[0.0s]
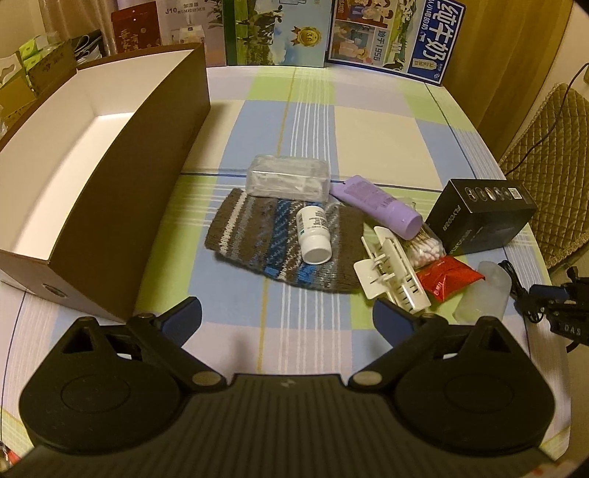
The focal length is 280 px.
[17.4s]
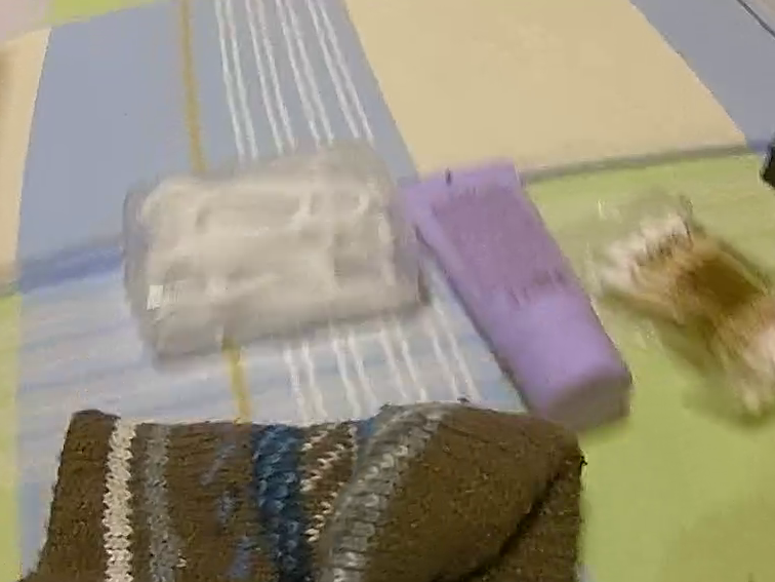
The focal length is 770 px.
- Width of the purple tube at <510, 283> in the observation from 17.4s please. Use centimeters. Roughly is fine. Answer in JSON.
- {"result_cm": 3}
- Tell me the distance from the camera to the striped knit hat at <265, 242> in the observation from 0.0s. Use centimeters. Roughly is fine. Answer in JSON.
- {"result_cm": 24}
